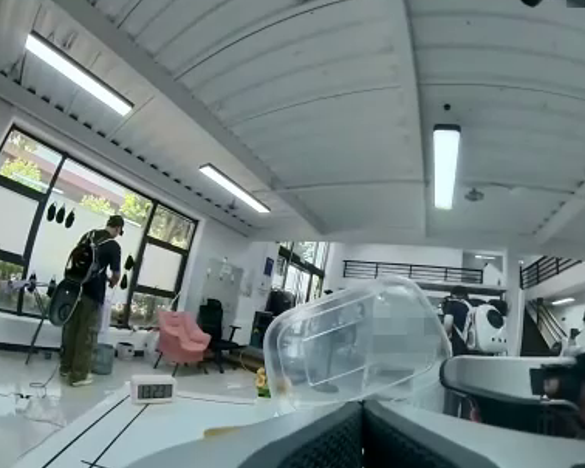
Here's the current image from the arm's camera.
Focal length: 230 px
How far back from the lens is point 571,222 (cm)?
Approx. 177.0 centimetres
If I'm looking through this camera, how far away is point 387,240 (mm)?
Approx. 3631 millimetres
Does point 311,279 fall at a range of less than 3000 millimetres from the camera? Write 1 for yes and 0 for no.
0
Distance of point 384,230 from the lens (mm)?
Approx. 3712 millimetres
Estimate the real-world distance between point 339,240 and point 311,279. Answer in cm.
Approx. 105.5 centimetres
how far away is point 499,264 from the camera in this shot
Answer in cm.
Approx. 273.4 centimetres
